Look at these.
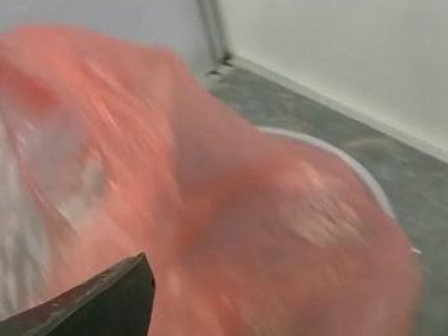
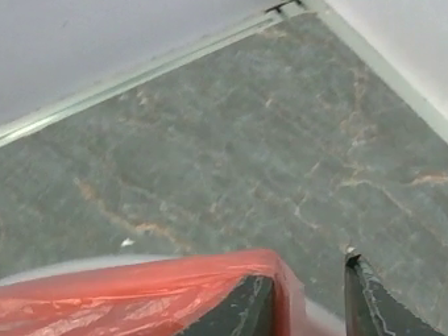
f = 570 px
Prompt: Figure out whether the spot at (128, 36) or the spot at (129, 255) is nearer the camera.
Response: spot at (129, 255)

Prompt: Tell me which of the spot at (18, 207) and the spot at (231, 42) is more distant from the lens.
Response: spot at (231, 42)

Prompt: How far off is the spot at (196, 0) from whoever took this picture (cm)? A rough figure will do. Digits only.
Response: 73

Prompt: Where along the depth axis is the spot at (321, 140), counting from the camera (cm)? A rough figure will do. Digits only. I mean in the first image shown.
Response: 83

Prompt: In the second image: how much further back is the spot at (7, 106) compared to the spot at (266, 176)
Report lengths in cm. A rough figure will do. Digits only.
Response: 15

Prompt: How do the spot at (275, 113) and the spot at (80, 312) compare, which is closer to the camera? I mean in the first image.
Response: spot at (80, 312)

